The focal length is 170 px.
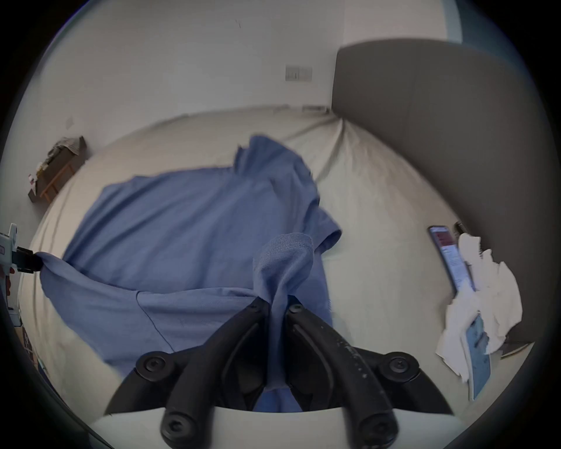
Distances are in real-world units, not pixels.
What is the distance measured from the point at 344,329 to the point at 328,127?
709mm

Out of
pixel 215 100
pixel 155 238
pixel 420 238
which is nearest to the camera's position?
pixel 155 238

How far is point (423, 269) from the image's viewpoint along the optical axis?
193 mm

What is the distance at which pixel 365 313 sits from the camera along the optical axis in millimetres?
160

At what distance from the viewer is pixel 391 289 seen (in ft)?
0.58

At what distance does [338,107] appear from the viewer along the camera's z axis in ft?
2.77

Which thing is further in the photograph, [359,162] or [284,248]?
[359,162]

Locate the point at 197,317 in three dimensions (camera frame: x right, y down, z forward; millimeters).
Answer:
(-79, 88, 131)

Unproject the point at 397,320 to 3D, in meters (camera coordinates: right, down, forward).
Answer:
(0.145, 0.118, 0.149)

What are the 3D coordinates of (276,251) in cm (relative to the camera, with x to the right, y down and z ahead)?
(-0.3, 2.0, 12.6)

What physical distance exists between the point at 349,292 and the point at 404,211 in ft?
0.74

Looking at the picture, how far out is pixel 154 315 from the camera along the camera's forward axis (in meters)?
0.12

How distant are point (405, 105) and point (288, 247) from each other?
0.64 meters

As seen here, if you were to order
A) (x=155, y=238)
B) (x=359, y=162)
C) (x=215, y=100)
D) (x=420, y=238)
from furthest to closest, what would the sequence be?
(x=215, y=100), (x=359, y=162), (x=420, y=238), (x=155, y=238)

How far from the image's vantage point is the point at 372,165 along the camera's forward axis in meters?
0.40

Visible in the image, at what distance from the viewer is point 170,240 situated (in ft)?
0.66

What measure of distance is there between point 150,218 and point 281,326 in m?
0.27

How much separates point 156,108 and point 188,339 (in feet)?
4.72

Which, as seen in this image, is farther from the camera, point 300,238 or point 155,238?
point 155,238

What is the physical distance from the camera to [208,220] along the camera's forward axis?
0.745ft

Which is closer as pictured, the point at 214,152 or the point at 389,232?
the point at 389,232

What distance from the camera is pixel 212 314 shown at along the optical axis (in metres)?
0.13

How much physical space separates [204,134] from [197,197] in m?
0.45
